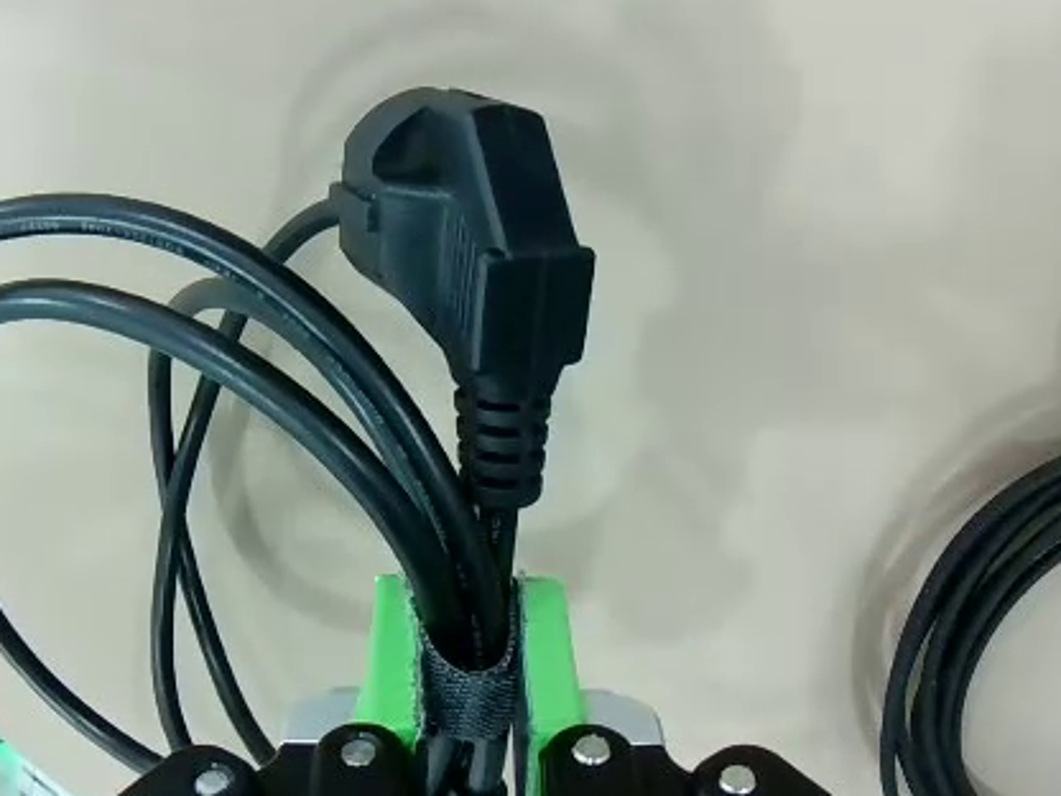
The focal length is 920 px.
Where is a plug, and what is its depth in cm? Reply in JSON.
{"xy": [450, 200], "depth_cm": 12.6}
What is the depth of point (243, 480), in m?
0.27
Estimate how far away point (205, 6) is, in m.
0.24
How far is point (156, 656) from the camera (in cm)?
27.3
